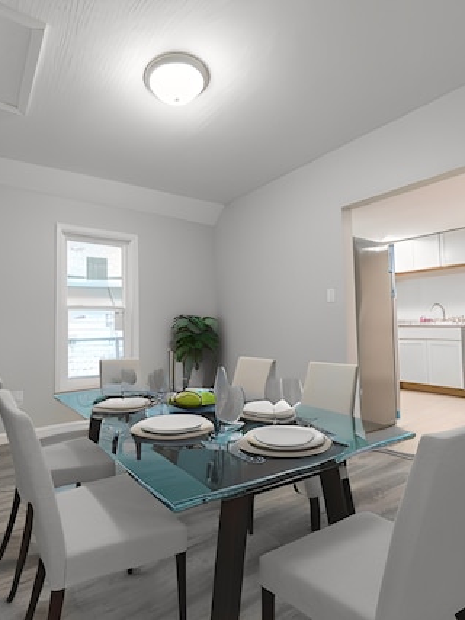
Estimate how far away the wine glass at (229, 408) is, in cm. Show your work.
Edge pixels: (232, 385), (225, 431)
Actual size ≈ 18.9 cm
Size in the image = √((232 - 225)² + (431 - 385)²) = 47 px
Focal length ≈ 380 px
Distance = focal length · actual size / size in the image = 380 · 18.9 / 47 = 152.8 cm
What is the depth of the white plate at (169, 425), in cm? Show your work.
Edge pixels: (136, 425), (212, 423)
Actual size ≈ 31.3 cm
Size in the image = √((212 - 136)² + (425 - 423)²) = 76 px
Distance = focal length · actual size / size in the image = 380 · 31.3 / 76 = 156.5 cm
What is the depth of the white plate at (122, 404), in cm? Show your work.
Edge pixels: (94, 404), (150, 402)
Actual size ≈ 28.8 cm
Size in the image = √((150 - 94)² + (404 - 402)²) = 56 px
Distance = focal length · actual size / size in the image = 380 · 28.8 / 56 = 195.4 cm
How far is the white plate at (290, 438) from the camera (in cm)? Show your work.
Edge pixels: (247, 438), (323, 438)
Actual size ≈ 27.7 cm
Size in the image = 323 - 247 = 76 px
Distance = focal length · actual size / size in the image = 380 · 27.7 / 76 = 138.5 cm
